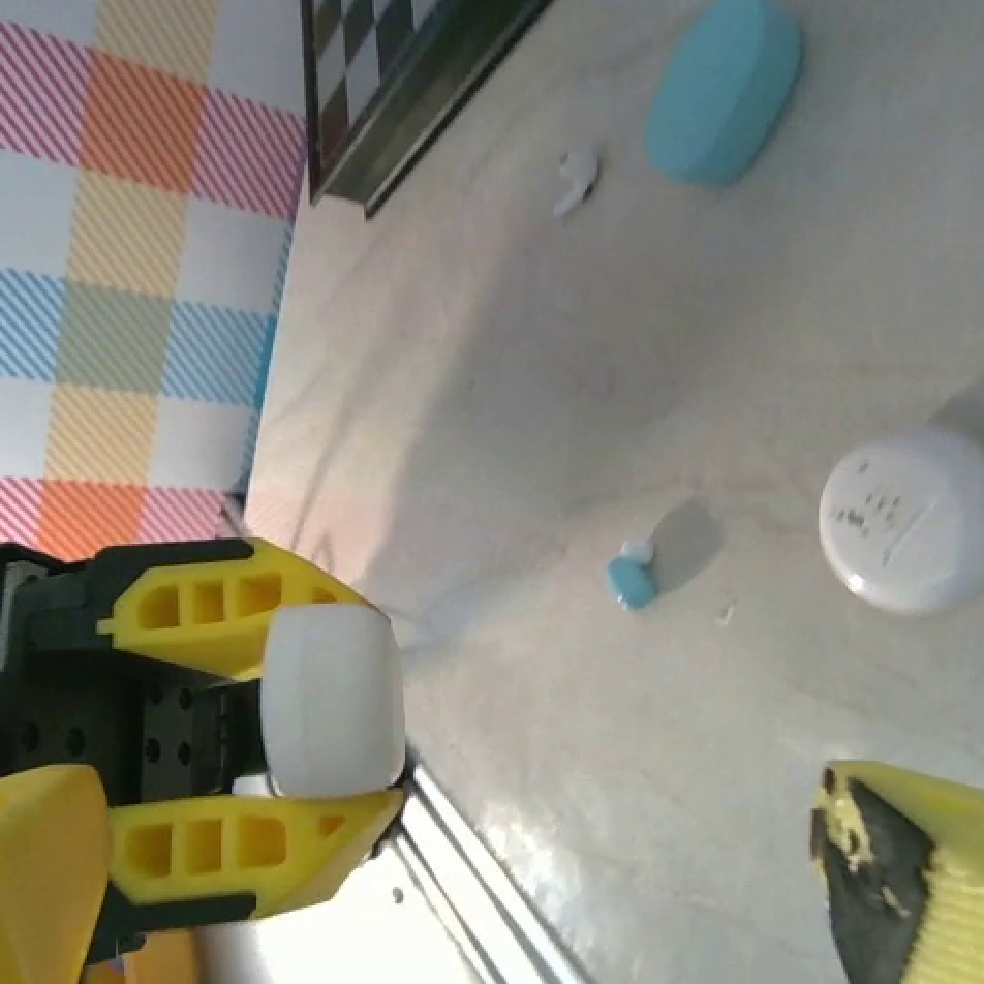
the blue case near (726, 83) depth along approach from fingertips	9.0 in
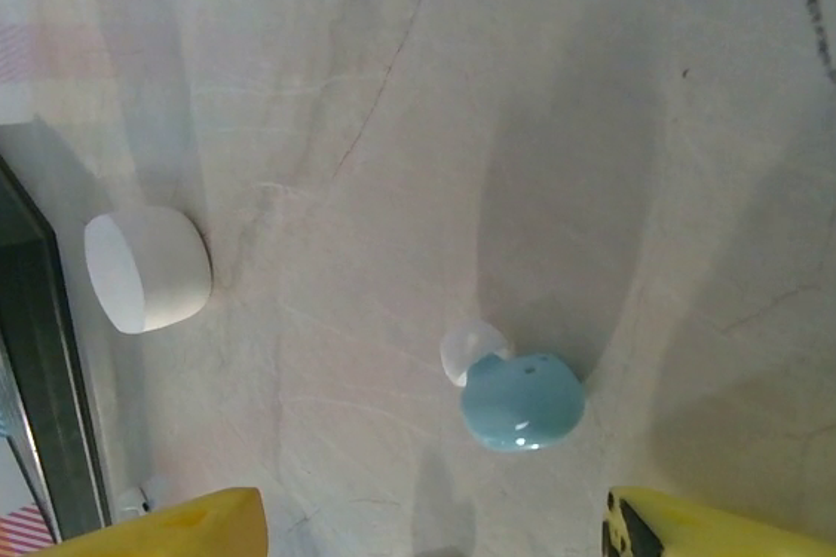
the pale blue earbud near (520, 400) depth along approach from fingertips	0.3 in
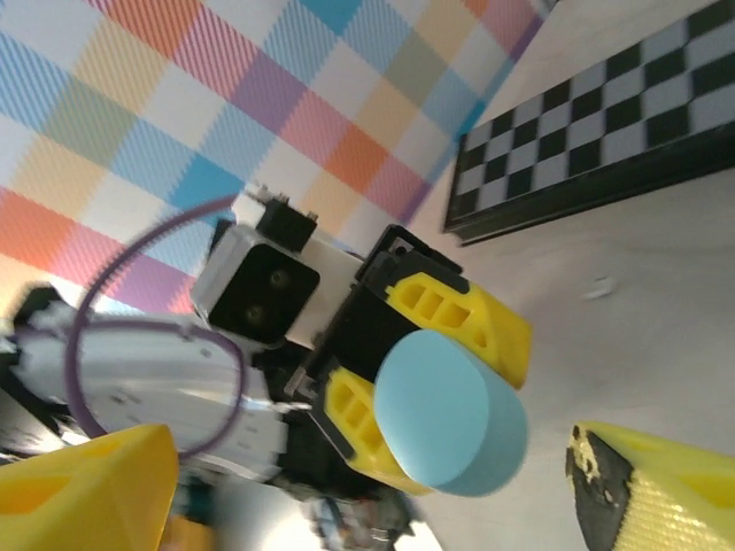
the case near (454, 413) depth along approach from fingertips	1.3 in
